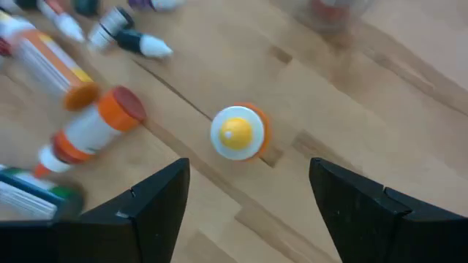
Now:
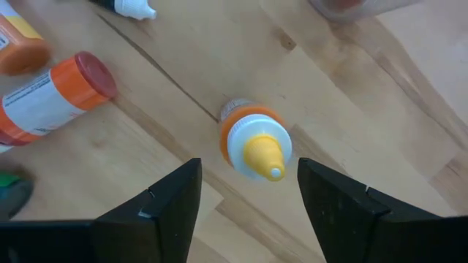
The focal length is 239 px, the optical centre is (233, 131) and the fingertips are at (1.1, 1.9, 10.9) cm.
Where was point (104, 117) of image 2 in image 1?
[136, 138]
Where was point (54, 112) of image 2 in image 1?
[99, 134]
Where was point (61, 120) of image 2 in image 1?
[104, 140]
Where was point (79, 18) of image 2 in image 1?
[120, 64]
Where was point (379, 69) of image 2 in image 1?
[380, 67]
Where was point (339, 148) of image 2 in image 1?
[352, 150]
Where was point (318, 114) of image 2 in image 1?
[324, 118]
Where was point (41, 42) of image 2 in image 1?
[92, 84]
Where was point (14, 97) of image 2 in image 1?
[73, 125]
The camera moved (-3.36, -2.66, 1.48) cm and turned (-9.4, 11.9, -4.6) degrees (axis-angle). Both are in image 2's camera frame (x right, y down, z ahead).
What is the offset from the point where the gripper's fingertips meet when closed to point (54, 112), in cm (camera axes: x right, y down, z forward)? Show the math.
Match in image 1: (99, 134)
Lens distortion: small
Corrected for the turn = (99, 134) rotated by (9.4, -11.9, 4.6) degrees = (23, 77)
Shift in y = 77 - 112 = -35 px
Pixels from centre = 77 - 131 = -54 px
Depth = (focal length * move down - pixels from centre * move ahead) / shift = (239 * (-2.66) - (-54) * 1.48) / (-35) = (-635.74 - (-79.92)) / (-35) = -555.82 / (-35) = 15.9 cm
Right of the camera ~ -12.1 cm
Down from the camera ~ -1.2 cm
Offset = (right, down, depth) - fingertips = (-12.1, -1.2, 15.9) - (1.1, 1.9, 10.9) = (-13.2, -3.1, 5.0) cm
If I closed now, would that point be between the fingertips? no
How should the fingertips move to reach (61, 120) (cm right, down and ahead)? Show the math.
Match in image 1: (104, 140)
Lens distortion: small
Corrected for the turn = (104, 140) rotated by (9.4, -11.9, 4.6) degrees = (30, 84)
Shift in y = 84 - 120 = -36 px
Pixels from centre = 84 - 131 = -47 px
Depth = (focal length * move down - pixels from centre * move ahead) / shift = (239 * (-2.66) - (-47) * 1.48) / (-36) = (-635.74 - (-69.56)) / (-36) = -566.18 / (-36) = 15.7 cm
Right of the camera ~ -11.5 cm
Down from the camera ~ -0.7 cm
Offset = (right, down, depth) - fingertips = (-11.5, -0.7, 15.7) - (1.1, 1.9, 10.9) = (-12.6, -2.6, 4.8) cm
If I closed now, would that point be between the fingertips? no
